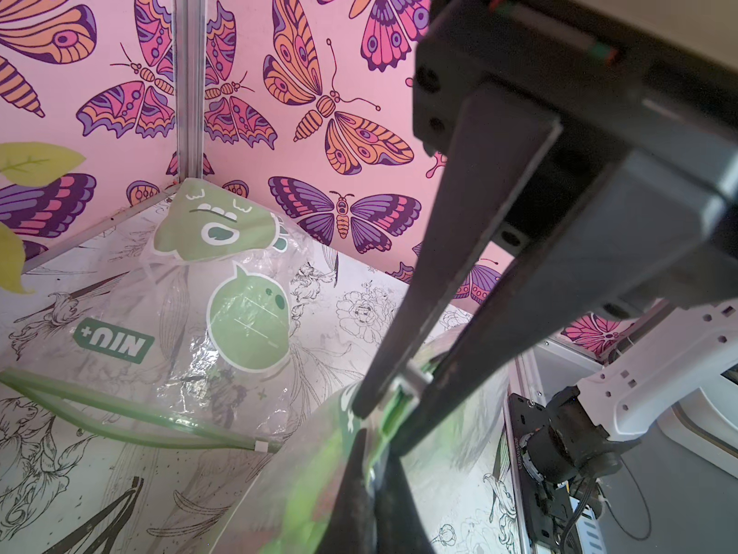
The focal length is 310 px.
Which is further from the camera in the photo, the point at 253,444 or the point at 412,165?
the point at 412,165

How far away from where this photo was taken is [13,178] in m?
0.19

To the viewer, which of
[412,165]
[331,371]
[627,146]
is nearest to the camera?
[627,146]

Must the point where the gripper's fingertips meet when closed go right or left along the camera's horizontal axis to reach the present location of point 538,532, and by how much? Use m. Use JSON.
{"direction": "right", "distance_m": 0.035}

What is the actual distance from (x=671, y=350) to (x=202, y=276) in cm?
49.6

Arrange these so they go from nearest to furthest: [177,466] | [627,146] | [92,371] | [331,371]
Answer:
1. [627,146]
2. [92,371]
3. [177,466]
4. [331,371]

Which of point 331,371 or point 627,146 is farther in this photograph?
point 331,371

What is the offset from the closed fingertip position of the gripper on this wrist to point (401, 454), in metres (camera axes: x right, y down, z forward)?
(0.006, -0.005, -0.014)

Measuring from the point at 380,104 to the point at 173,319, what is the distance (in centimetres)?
44.3

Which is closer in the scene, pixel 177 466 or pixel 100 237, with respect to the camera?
pixel 177 466

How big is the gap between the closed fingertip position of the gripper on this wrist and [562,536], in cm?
5.0

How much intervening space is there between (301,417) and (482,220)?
398mm

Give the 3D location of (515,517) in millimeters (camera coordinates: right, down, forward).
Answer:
(39, 59, 82)

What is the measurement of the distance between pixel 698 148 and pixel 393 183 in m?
0.57

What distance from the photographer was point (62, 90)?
1.344 ft

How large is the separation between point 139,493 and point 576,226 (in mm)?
409

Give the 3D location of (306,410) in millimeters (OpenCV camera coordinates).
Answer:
(-82, 165, 415)

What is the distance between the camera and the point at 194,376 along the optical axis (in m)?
0.31

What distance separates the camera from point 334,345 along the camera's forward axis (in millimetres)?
499

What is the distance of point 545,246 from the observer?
0.07 meters

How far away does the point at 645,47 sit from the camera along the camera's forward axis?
63 mm

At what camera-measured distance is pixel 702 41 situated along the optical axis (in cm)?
5.9

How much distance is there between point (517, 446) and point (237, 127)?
73.2 centimetres

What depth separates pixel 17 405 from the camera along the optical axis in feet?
1.05

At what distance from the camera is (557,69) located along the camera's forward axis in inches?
2.57

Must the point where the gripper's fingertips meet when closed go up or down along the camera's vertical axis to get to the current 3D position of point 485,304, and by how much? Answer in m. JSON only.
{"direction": "up", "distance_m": 0.042}

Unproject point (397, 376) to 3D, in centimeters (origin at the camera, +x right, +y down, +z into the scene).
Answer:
(0.7, 2.4, 8.2)
